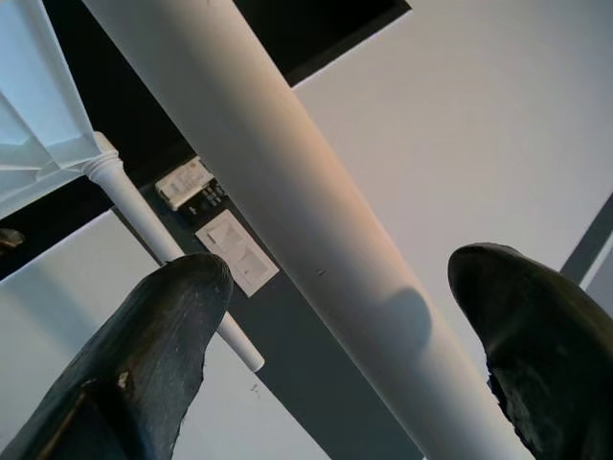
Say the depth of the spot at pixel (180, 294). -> 73mm
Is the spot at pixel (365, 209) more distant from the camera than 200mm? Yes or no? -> no
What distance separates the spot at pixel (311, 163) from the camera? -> 90mm
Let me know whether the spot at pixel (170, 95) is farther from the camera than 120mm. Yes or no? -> no
